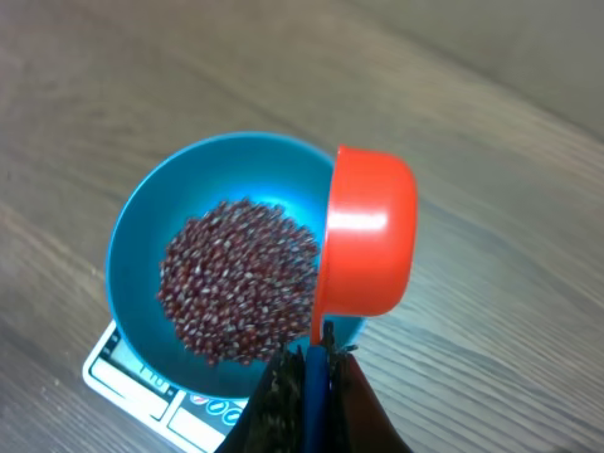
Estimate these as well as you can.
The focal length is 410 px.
Tell me the distance between the surface at [63, 159] and the surface at [561, 277]. (in centimetres) Roughly is fine. Number only.
47
Give the 3D distance separating the surface at [429, 225] and the surface at [310, 206]. (in centimetres) Roughly is fine. Number only.
12
is the surface at [310, 206] further away than 20 cm from cam
Yes or no?
yes
Which is the closer of the two, the surface at [540, 339] or the surface at [97, 40]?
surface at [540, 339]
I'd like to know which is nearer the camera: the surface at [213, 316] or the surface at [63, 159].
surface at [213, 316]
